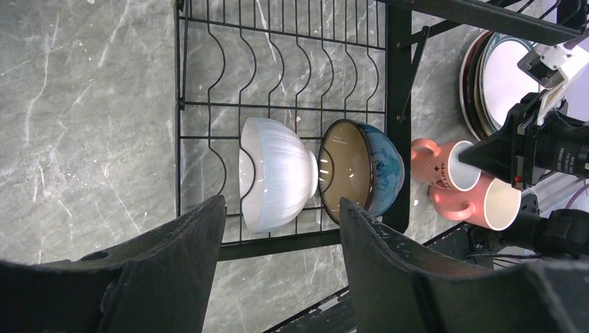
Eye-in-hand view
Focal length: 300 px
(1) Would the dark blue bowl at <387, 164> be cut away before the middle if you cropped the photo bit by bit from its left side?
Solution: No
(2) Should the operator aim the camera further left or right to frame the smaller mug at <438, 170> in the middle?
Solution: Right
